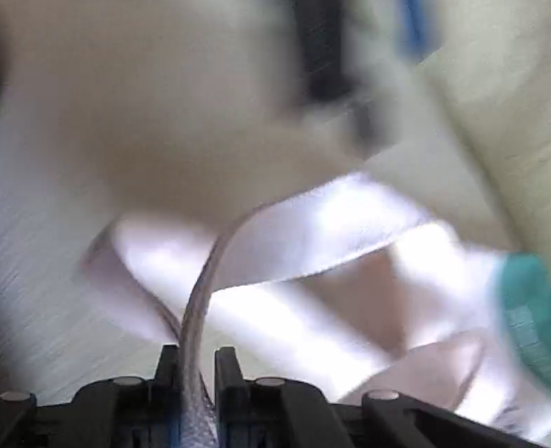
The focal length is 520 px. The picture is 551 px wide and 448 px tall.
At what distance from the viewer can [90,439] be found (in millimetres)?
71

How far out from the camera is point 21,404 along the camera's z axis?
7.9 centimetres

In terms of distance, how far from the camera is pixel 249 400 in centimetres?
9.9

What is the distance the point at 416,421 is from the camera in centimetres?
8.4

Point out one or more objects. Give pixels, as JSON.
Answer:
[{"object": "sofa seat", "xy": [143, 97]}, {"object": "shopping bag", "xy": [542, 334]}]
